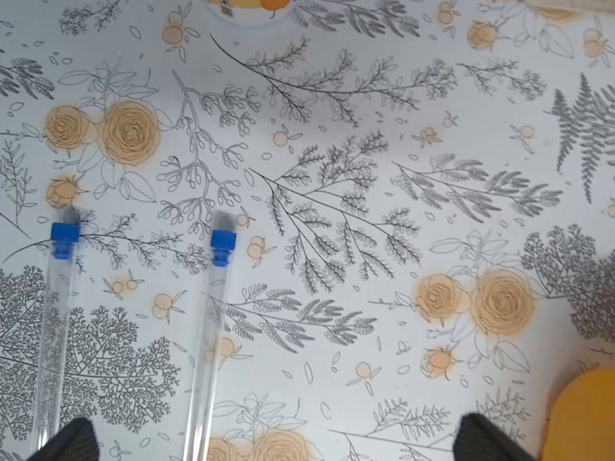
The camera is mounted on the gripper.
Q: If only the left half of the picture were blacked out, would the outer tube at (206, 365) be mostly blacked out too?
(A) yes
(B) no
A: (A)
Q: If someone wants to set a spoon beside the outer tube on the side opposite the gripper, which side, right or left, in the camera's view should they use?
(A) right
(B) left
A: (B)
